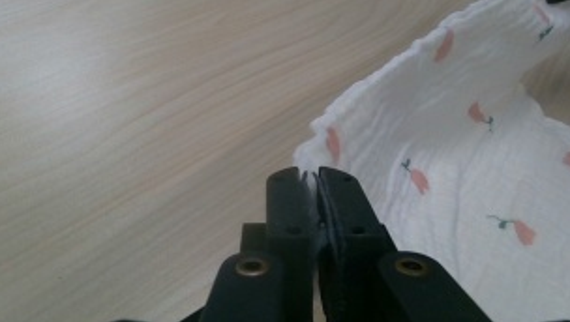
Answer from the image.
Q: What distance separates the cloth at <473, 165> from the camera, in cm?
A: 26.1
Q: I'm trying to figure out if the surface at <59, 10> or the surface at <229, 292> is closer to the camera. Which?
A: surface at <229, 292>
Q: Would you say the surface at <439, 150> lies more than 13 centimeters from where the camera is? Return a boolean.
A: True
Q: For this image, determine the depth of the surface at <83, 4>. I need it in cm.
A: 30.3
